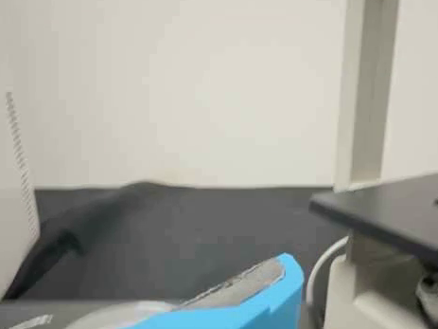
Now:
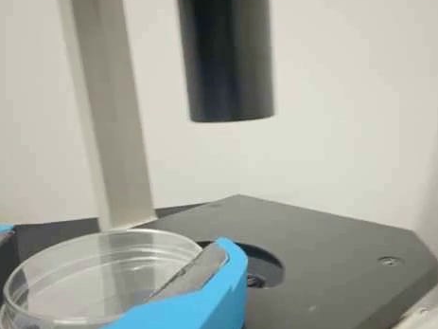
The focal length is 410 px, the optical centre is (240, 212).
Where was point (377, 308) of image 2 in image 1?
out of view
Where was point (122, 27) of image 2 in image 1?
[394, 4]
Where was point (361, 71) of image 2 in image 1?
out of view
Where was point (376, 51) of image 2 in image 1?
out of view
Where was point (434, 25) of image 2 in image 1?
out of view
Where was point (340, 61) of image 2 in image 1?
out of view
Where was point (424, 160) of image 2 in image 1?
out of view
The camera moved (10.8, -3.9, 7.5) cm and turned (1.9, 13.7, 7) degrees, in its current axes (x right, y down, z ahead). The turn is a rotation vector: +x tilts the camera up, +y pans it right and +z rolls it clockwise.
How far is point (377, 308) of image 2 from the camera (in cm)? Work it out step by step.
Match in image 1: out of view, so can't triangulate
Estimated depth ≈ 18.5 cm
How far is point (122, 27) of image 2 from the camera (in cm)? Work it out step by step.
Match in image 1: (394, 4)
Lens distortion: small
Corrected for the turn = (394, 4) rotated by (-1.9, -13.7, -7) degrees = (265, 20)
Disparity in x = 265 − 122 = 143 px
Pixels from centre = 265 − 240 = 25 px
Depth = (focal length × move right − pixels from centre × move ahead) ÷ disparity = (410 × 10.8 − 25 × 7.5) ÷ 143 = (4428 − 187.5) ÷ 143 = 4240.5 ÷ 143 = 29.7 cm
